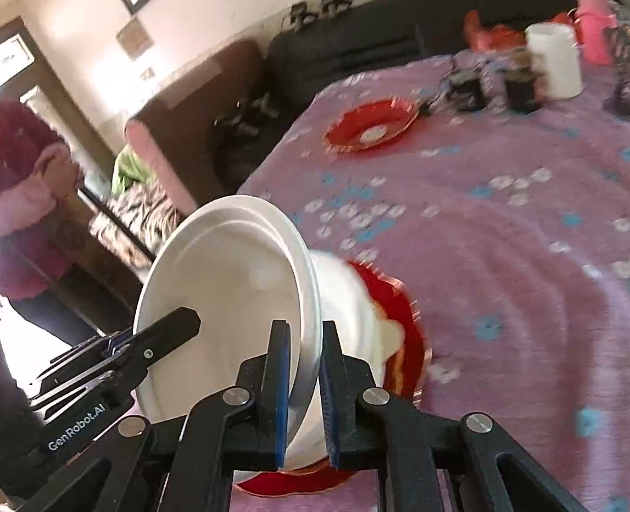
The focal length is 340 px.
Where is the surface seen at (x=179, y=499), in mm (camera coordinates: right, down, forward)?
(-24, 45, 46)

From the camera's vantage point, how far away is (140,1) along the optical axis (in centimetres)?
160.3

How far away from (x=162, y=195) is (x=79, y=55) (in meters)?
1.821

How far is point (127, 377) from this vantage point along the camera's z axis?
0.131 m

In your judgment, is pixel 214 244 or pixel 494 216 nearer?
pixel 214 244

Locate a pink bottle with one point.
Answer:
(594, 22)

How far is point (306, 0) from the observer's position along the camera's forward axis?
1.431 metres

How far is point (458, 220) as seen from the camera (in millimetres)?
328

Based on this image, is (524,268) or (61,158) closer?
(524,268)

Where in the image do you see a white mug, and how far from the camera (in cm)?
(556, 58), 33.8 cm

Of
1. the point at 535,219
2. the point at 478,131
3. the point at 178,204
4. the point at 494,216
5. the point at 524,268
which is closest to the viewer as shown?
the point at 524,268

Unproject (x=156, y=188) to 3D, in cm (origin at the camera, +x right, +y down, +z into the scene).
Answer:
(-106.4, -45.1, 206.0)

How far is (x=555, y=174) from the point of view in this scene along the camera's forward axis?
0.302m

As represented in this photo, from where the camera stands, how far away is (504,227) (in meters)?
0.295

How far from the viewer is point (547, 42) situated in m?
0.330

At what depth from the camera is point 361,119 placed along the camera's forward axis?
1.814ft

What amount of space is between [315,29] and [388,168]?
142.1 centimetres

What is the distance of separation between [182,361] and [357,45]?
5.310 feet

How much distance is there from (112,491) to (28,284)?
940 millimetres
